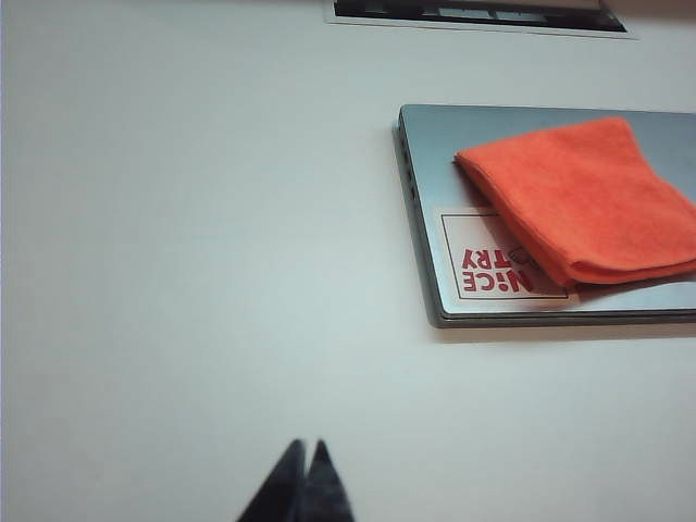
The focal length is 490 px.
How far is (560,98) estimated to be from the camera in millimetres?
540

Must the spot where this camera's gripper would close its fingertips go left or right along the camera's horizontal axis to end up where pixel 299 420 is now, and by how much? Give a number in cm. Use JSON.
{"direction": "left", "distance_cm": 2.5}

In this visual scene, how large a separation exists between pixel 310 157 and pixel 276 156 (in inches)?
1.17

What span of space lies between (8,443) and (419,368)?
0.790 ft

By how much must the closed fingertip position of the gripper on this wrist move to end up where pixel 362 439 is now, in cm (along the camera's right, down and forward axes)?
(1.2, 6.7, 19.6)

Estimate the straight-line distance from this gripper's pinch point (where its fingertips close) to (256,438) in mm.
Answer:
208

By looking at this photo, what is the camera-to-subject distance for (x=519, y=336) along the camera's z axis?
345 mm

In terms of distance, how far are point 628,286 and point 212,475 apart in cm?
30.4

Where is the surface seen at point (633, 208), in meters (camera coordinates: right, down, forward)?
(0.215, -0.042, 0.387)

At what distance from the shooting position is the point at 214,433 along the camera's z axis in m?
0.286

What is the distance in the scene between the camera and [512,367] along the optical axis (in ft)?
1.081

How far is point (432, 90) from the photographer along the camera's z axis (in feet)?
1.723

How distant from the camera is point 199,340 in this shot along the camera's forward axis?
1.054 ft

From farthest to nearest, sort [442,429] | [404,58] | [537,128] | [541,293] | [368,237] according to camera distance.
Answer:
1. [404,58]
2. [537,128]
3. [368,237]
4. [541,293]
5. [442,429]

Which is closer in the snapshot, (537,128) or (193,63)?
(537,128)

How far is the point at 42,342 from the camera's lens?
12.22 inches

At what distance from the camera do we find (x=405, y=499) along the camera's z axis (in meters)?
0.273

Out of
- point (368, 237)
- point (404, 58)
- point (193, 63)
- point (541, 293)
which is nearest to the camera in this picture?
point (541, 293)

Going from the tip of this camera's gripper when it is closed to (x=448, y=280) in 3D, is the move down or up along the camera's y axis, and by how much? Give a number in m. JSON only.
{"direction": "up", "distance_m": 0.026}

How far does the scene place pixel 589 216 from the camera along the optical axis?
378mm

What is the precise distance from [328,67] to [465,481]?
0.428m

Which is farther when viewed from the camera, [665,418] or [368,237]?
[368,237]

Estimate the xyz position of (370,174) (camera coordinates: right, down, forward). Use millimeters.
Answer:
(11, -78, 435)

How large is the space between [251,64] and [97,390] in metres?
0.368

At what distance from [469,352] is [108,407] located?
22.6 centimetres

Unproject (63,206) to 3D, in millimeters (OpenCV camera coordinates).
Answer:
(-225, -43, 380)

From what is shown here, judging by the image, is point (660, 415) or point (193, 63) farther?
point (193, 63)
